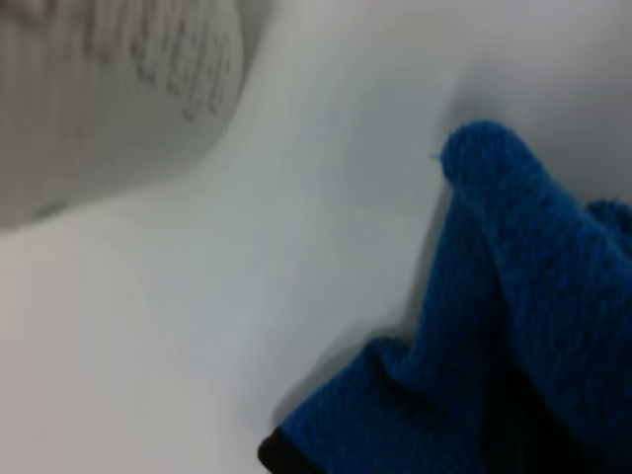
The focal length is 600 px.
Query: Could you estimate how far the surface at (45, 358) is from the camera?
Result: Approx. 16.0 centimetres
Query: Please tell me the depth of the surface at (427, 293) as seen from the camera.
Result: Approx. 13.2 centimetres
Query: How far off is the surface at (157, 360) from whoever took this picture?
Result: Approx. 15.4 centimetres
